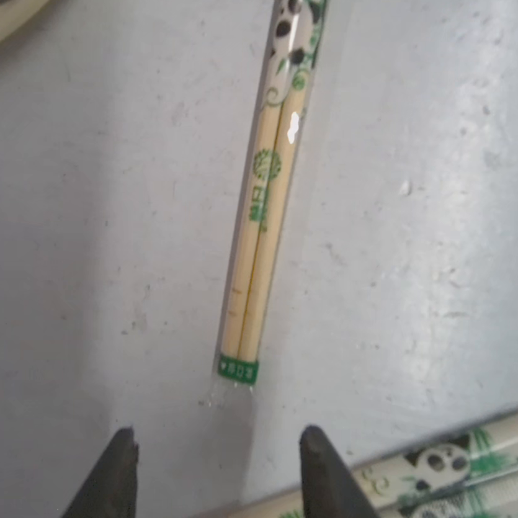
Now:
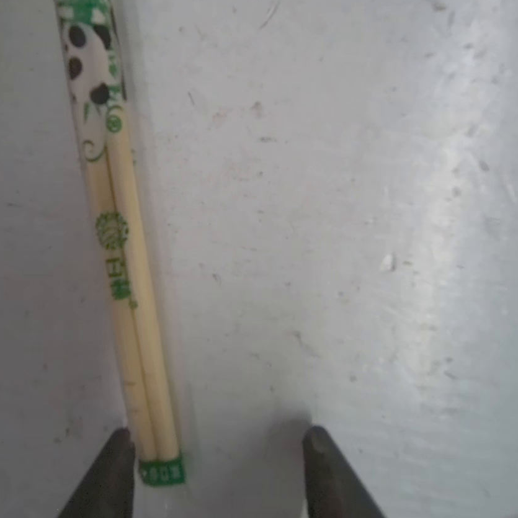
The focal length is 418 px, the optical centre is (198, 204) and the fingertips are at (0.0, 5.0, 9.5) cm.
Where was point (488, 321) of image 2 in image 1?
[486, 238]
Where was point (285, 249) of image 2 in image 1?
[322, 175]
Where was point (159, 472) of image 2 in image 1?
[236, 369]
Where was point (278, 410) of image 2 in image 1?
[310, 310]
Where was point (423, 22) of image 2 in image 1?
out of view
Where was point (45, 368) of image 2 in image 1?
[119, 271]
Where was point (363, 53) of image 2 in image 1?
[392, 18]
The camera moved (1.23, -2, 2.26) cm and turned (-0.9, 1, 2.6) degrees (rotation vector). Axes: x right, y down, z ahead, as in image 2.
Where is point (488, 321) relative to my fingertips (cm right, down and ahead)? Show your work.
Match in image 1: (486, 238)
Lens distortion: small
Without the rotation = (486, 238) rotated by (0.9, -1, -2.6) degrees = (476, 218)
Parallax in y = 218 - 321 = -103 px
Pixels from centre = 218 - 204 = 14 px
Depth = (focal length * move down - pixels from centre * move ahead) / parallax = (418 * (-2) - 14 * 2.26) / (-103) = (-836 - 31.64) / (-103) = -867.64 / (-103) = 8.4 cm
Right of the camera ≈ 5.8 cm
Down from the camera ≈ 2.2 cm
Offset = (right, down, depth) - fingertips = (5.8, 2.2, 8.4) - (0.0, 5.0, 9.5) = (5.8, -2.8, -1.1) cm
Between the fingers? no
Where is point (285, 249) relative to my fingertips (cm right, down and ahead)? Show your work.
Match in image 1: (322, 175)
Lens distortion: small
Without the rotation = (322, 175) rotated by (0.9, -1, -2.6) degrees = (313, 163)
Parallax in y = 163 - 249 = -86 px
Pixels from centre = 163 - 204 = -41 px
Depth = (focal length * move down - pixels from centre * move ahead) / parallax = (418 * (-2) - (-41) * 2.26) / (-86) = (-836 - (-92.66)) / (-86) = -743.34 / (-86) = 8.6 cm
Right of the camera = (x - centre x) * depth / focal length = (285 - 198) * 8.6 / 418 = 1.8 cm
Down from the camera = (y - centre y) * depth / focal length = (249 - 204) * 8.6 / 418 = 0.9 cm
Offset = (right, down, depth) - fingertips = (1.8, 0.9, 8.6) - (0.0, 5.0, 9.5) = (1.8, -4.1, -0.9) cm
Between the fingers? no
